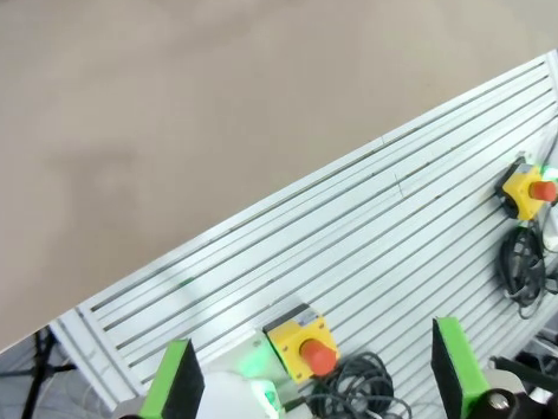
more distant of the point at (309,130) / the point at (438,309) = the point at (438,309)
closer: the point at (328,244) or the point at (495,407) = the point at (495,407)
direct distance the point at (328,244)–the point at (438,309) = 262mm
